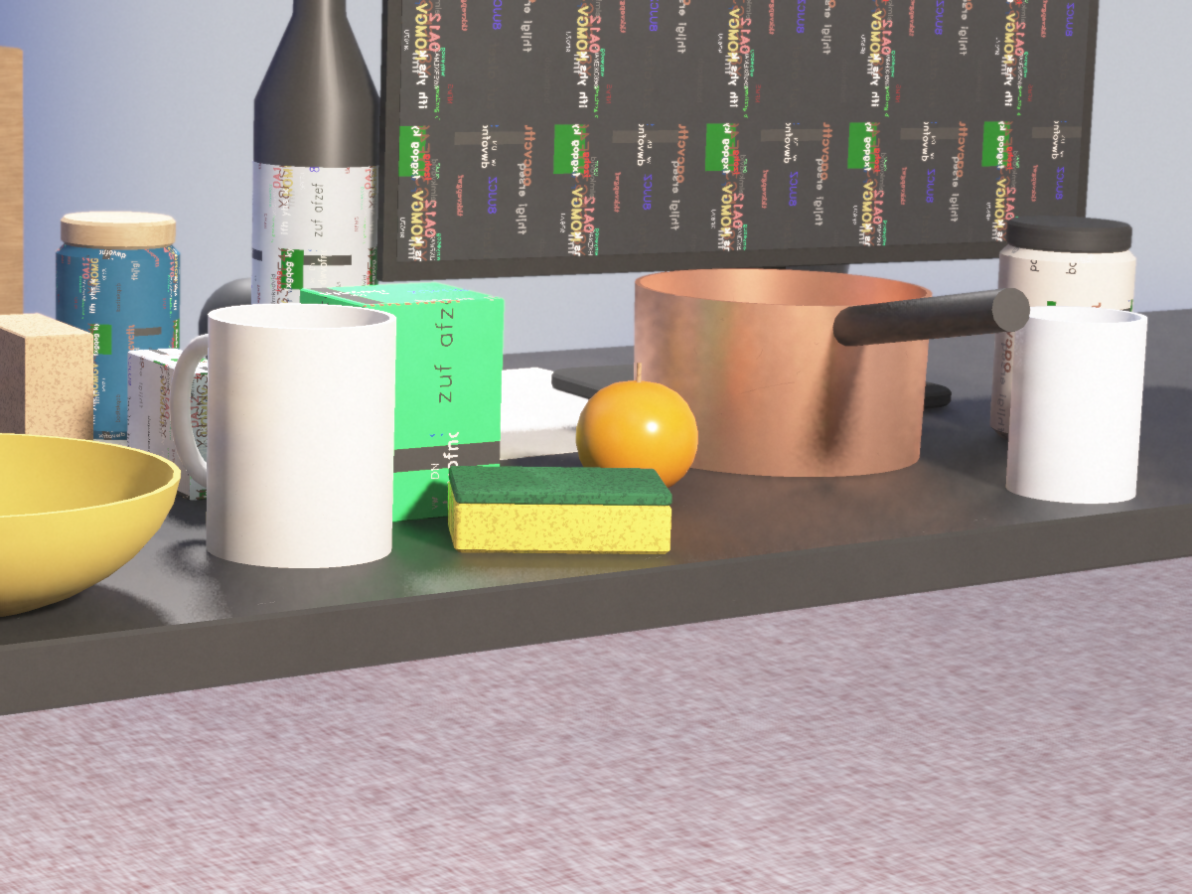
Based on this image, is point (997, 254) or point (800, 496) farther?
point (997, 254)

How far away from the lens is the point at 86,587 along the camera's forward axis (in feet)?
4.037

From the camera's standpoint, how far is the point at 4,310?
4.956 meters

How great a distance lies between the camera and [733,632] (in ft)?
16.896

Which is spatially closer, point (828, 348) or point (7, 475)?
point (7, 475)

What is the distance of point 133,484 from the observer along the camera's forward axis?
4.289ft

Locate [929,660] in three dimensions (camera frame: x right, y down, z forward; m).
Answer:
(0.573, 0.366, 4.998)

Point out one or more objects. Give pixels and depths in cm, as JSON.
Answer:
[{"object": "pot", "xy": [803, 363], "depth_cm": 158.4}, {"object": "mug", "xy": [1077, 404], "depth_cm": 154.2}]

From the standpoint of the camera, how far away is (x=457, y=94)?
5.650ft

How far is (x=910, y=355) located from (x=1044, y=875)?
2.368 m

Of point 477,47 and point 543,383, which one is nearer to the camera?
point 477,47

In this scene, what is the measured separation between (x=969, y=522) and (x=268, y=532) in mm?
376

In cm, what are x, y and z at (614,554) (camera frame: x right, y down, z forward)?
(0.9, 5.1, 138.6)

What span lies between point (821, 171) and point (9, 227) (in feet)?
10.762

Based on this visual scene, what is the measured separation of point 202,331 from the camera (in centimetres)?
184.1

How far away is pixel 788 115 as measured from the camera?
1846mm

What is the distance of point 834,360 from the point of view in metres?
1.588

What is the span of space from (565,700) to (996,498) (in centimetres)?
313.5
